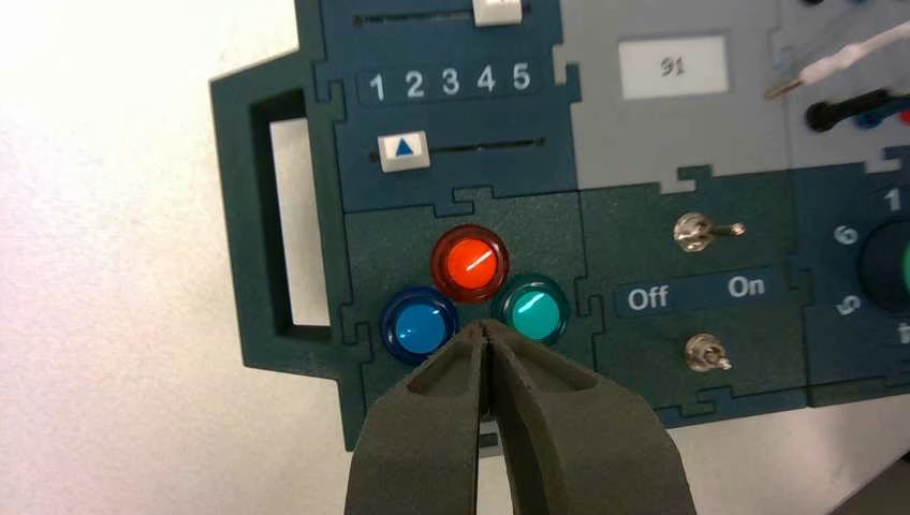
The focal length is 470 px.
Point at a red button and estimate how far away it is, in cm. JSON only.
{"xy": [471, 263], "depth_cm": 19.1}
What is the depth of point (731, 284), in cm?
21.0
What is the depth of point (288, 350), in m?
0.19
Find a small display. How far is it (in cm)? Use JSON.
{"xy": [673, 68], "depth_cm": 20.6}
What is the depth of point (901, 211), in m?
0.21
